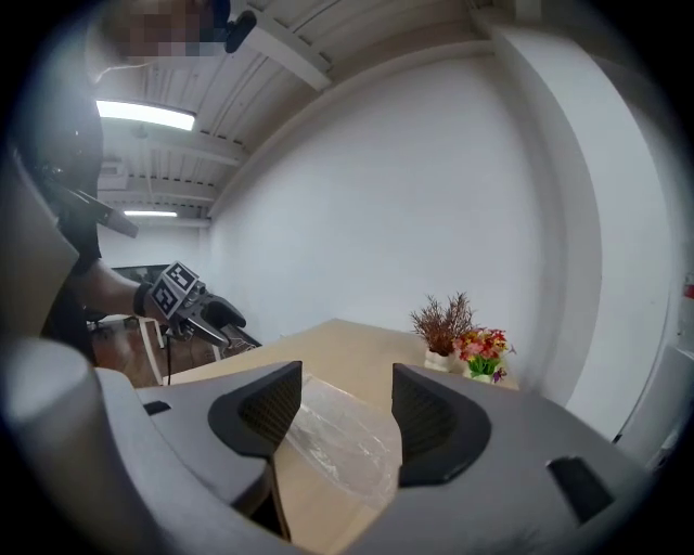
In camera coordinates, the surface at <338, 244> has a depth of 1100mm.
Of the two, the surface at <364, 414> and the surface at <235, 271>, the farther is the surface at <235, 271>.
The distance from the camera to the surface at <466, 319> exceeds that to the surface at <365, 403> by 59mm.
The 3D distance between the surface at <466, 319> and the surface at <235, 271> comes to 2759mm.
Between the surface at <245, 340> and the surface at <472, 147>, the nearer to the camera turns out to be the surface at <472, 147>.
